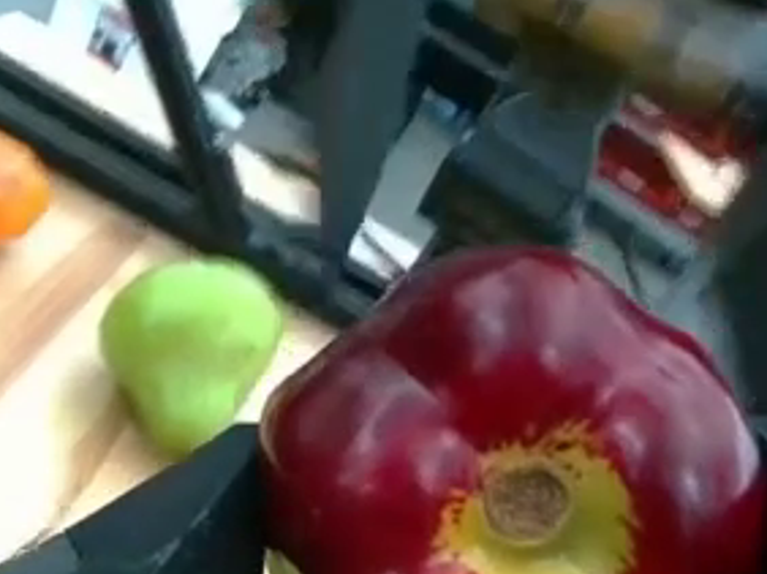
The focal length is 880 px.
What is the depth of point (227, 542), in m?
0.086
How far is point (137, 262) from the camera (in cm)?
47.8
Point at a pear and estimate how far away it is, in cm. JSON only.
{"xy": [194, 325], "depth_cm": 36.1}
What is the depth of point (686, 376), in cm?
9.0
